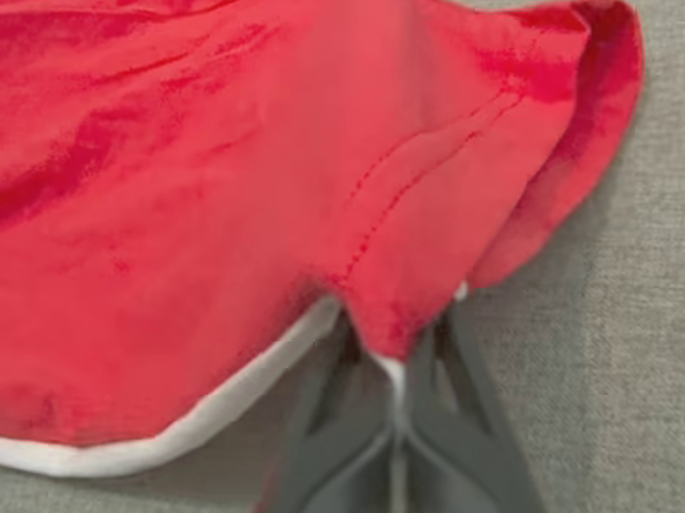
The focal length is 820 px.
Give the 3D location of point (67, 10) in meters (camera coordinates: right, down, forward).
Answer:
(-0.087, -0.079, 0.265)

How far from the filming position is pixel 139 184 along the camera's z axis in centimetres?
22.0

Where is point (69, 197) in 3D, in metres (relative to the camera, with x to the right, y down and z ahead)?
(-0.074, -0.016, 0.228)

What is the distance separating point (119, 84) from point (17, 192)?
4.4 cm

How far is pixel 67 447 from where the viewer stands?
7.20 inches

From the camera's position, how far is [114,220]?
21.5cm

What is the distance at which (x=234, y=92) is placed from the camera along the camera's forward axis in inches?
8.99

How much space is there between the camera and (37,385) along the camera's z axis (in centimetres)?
19.1

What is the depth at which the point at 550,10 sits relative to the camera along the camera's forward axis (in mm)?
189

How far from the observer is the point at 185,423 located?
0.159 m

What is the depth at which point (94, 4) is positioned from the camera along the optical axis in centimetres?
26.9

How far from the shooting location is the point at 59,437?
0.605ft

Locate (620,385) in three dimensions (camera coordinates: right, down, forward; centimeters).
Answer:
(5.1, 2.3, 14.7)
